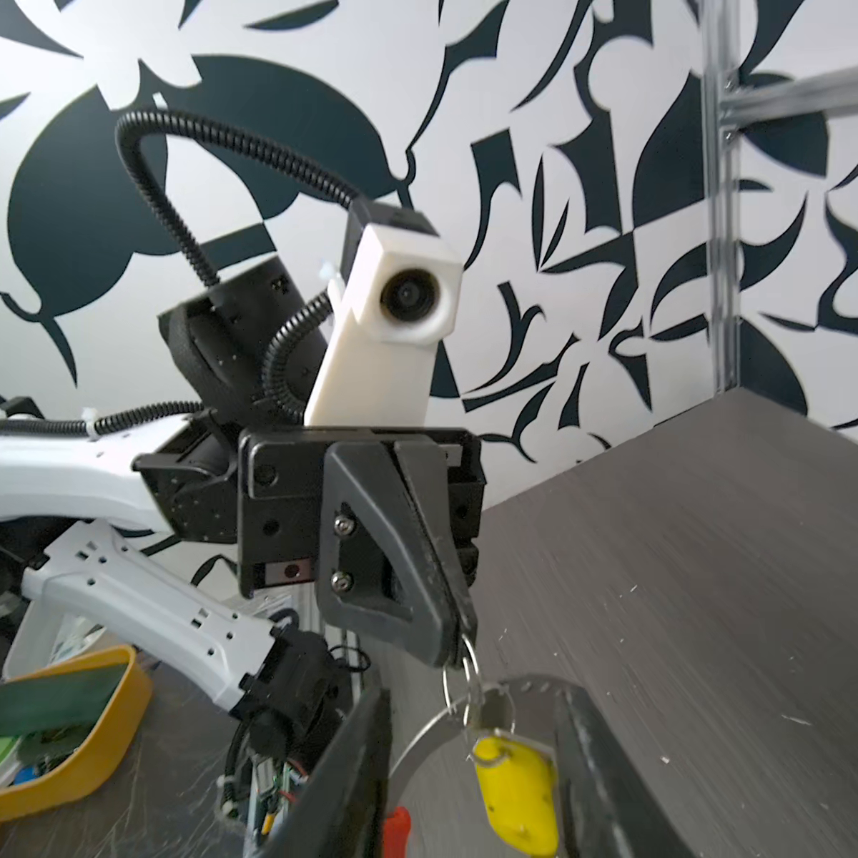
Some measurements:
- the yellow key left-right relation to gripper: right
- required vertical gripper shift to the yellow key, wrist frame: 1.7 in down
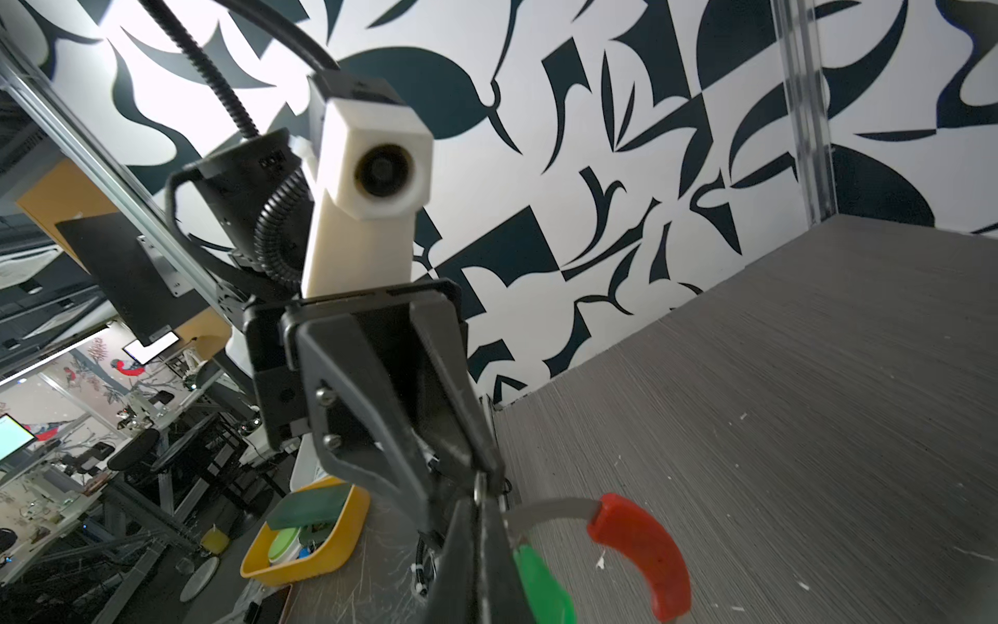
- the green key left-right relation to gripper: right
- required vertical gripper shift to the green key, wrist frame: 2.2 in down
